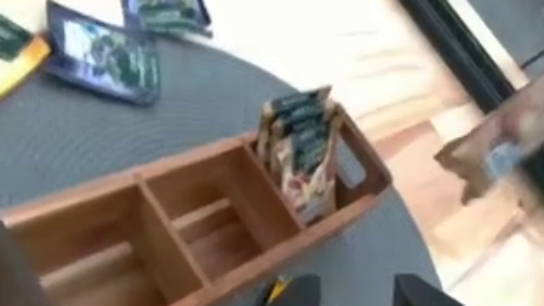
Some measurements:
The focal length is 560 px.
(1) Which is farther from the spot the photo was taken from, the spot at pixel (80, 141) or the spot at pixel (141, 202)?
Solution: spot at pixel (80, 141)
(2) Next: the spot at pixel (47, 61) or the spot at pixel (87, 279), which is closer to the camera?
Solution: spot at pixel (87, 279)
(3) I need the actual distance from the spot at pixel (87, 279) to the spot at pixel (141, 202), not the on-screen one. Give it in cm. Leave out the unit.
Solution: 4.8
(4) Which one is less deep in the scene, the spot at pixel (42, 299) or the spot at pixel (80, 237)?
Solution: spot at pixel (42, 299)
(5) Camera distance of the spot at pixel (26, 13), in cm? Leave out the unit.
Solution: 38.0
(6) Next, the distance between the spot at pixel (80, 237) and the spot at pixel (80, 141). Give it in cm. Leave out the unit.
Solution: 8.0
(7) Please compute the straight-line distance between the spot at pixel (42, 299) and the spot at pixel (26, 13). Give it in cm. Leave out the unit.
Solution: 22.7
